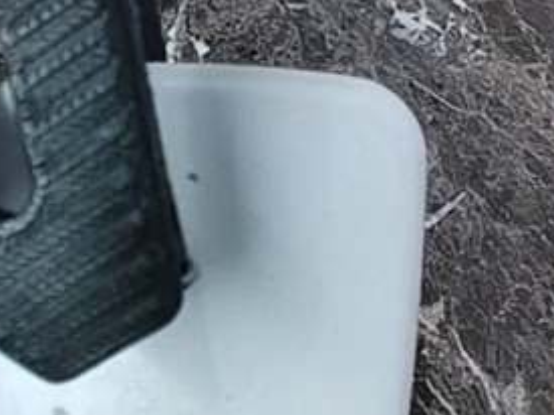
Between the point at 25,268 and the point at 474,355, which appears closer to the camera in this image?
the point at 25,268

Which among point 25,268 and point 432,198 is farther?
point 432,198

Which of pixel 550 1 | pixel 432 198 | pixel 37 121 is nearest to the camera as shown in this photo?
pixel 37 121

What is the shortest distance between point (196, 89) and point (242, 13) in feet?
0.893

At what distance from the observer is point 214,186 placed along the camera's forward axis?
7.6 centimetres

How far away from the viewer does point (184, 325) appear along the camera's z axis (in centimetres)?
7.5

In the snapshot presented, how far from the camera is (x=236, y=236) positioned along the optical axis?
0.076 metres

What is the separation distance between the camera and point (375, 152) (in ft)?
0.259

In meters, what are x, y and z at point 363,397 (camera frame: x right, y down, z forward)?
(0.010, 0.022, 0.078)

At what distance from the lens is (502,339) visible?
0.292 meters

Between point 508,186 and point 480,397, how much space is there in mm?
102

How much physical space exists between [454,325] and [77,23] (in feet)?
0.874

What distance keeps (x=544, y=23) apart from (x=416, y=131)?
1.082 feet

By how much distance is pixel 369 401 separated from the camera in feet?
0.257

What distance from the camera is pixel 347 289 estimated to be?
0.078 meters

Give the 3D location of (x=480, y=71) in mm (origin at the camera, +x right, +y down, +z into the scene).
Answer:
(106, -70, 344)

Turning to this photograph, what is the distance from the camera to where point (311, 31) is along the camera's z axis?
0.337 m

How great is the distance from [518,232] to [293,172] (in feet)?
0.860

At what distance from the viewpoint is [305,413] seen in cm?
7.7

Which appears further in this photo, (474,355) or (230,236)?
(474,355)

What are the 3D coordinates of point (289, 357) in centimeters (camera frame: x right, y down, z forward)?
(0.2, 1.7, 7.7)

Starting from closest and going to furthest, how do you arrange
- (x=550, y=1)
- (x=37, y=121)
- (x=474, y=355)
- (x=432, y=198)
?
(x=37, y=121)
(x=474, y=355)
(x=432, y=198)
(x=550, y=1)

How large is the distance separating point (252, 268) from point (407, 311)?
1.9 centimetres
